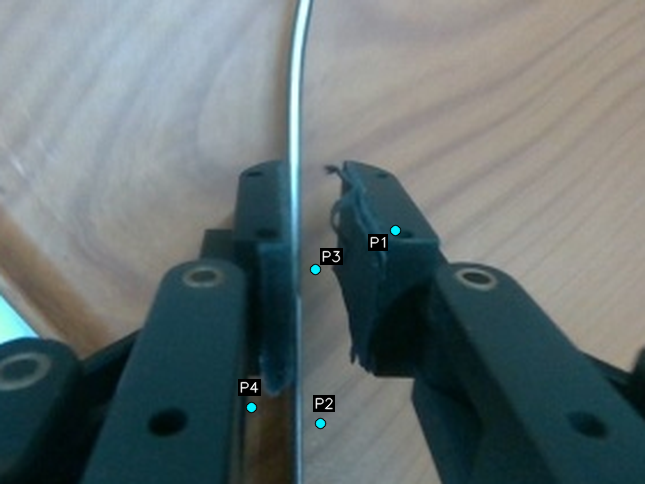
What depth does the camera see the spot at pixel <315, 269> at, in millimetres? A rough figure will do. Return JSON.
{"answer_mm": 119}
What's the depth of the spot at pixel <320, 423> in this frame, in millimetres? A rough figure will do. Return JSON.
{"answer_mm": 120}
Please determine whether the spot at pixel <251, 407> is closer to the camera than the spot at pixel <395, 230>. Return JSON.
{"answer": false}
